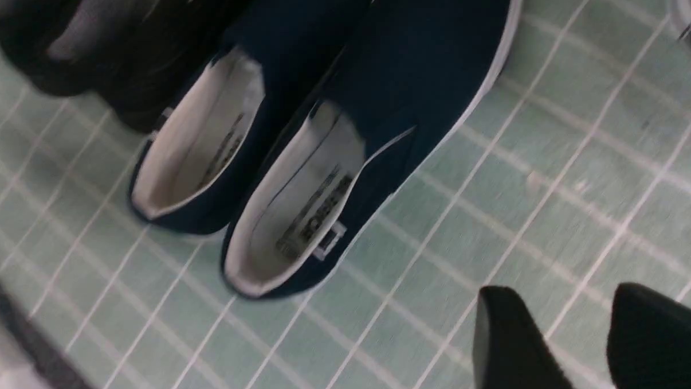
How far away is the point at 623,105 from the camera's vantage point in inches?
12.22

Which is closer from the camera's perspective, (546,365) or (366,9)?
(546,365)

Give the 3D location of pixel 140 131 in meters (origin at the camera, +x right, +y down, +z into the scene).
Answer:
(-0.164, -0.050, 0.416)

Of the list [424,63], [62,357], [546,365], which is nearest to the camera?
[546,365]

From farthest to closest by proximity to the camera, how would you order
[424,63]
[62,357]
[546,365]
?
[62,357] > [424,63] > [546,365]

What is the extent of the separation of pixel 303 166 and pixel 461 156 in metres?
0.10

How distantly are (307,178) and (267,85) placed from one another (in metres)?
0.07

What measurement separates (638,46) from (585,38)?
30 millimetres

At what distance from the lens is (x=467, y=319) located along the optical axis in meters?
0.33

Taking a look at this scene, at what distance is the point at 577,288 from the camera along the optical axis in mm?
303

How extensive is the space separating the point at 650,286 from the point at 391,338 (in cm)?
15.5

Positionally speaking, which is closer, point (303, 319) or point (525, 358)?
point (525, 358)

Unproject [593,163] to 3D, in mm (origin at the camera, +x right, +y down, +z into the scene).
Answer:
(147, -18, 311)

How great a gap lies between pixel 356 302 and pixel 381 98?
0.464 ft

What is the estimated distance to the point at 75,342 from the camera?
1.358 feet

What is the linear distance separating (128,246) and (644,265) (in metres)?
0.36

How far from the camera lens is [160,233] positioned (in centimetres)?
40.8

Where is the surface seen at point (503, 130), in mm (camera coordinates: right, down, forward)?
(101, -41, 334)

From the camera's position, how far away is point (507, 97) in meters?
0.34

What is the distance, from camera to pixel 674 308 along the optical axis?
10.2 centimetres

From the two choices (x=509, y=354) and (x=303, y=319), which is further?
(x=303, y=319)

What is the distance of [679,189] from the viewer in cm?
29.5

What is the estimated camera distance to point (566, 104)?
32.1 centimetres
